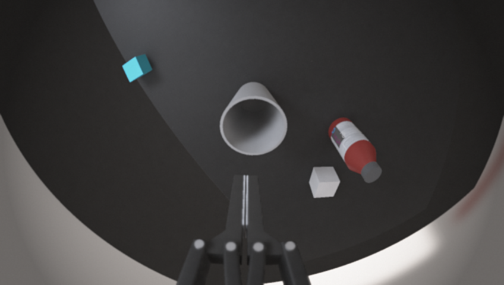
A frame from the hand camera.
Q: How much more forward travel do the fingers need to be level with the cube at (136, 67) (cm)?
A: 16.9
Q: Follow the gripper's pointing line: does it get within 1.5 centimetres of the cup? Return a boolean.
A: False
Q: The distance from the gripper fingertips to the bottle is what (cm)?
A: 19.7
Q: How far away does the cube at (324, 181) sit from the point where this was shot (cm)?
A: 33.9
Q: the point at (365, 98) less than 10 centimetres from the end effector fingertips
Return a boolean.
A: False
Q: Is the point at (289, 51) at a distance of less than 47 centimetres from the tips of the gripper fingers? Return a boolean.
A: True
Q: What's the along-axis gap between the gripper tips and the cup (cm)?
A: 16.5
